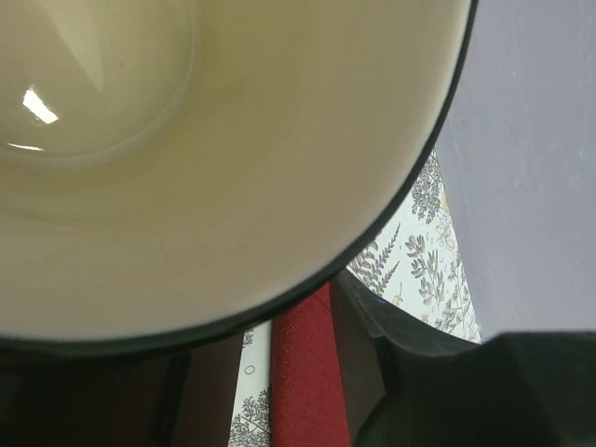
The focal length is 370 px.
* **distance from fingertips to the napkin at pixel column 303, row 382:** 8.4 centimeters
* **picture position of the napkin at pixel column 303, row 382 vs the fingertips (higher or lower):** lower
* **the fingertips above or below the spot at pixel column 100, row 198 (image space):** below
